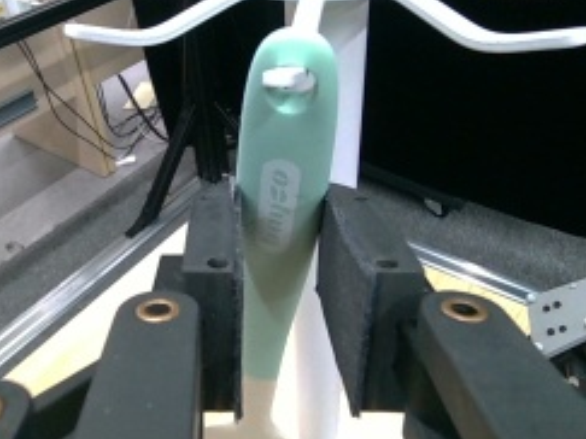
distance between the slim utensil at pixel (283, 208) and the spot at (565, 266) (feet) = 4.9
range to the slim utensil at pixel (283, 208) (feet) = 0.3
the spot at (56, 37) range from camera (feet) = 4.6
which farther the spot at (223, 367) or the spot at (293, 300) = spot at (293, 300)
the spot at (196, 126)/the spot at (473, 97) farther from lens = spot at (196, 126)
sensor-to-spot at (61, 167) distance (feet) = 5.8
